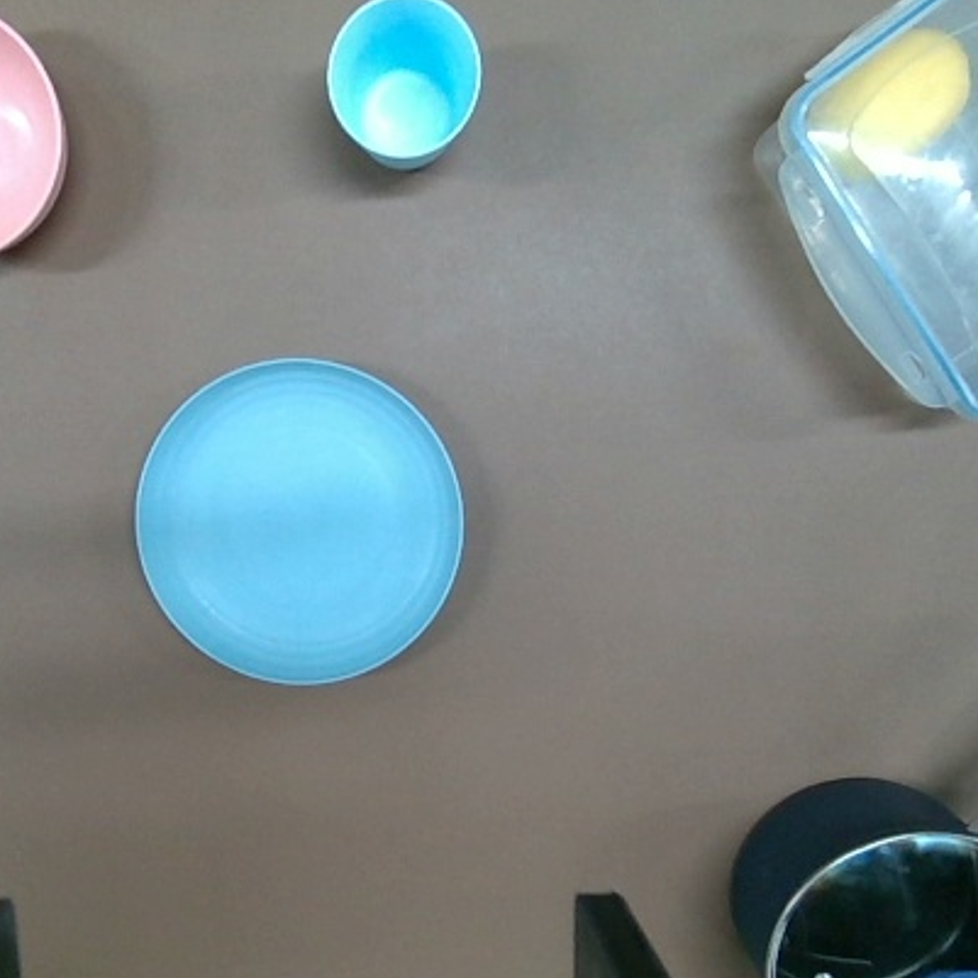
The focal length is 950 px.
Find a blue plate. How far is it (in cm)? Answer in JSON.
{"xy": [298, 510], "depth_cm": 59.0}
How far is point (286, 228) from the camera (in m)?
0.560
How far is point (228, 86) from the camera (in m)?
0.547
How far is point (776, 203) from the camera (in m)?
0.541
